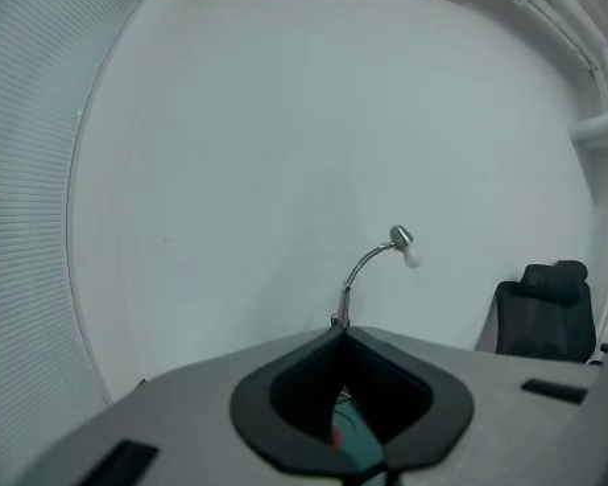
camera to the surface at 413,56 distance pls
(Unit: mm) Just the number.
644
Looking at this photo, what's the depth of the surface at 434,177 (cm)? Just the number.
71.0
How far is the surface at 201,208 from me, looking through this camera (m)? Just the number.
0.810
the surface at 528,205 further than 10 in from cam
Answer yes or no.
yes
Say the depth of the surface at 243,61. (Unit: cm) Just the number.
71.4
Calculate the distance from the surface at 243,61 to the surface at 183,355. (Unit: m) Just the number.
1.458
